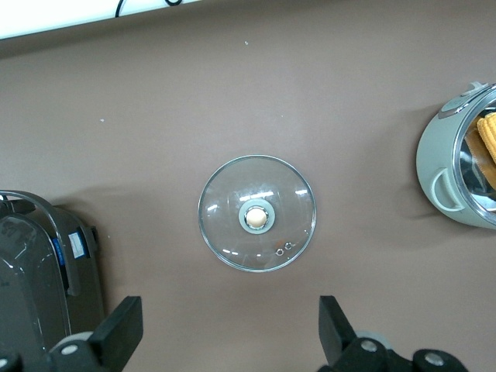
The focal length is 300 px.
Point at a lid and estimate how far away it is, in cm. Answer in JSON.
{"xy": [257, 211], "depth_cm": 55.6}
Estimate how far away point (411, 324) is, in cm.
60.6
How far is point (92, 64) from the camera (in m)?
0.626
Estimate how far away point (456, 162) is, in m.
0.470
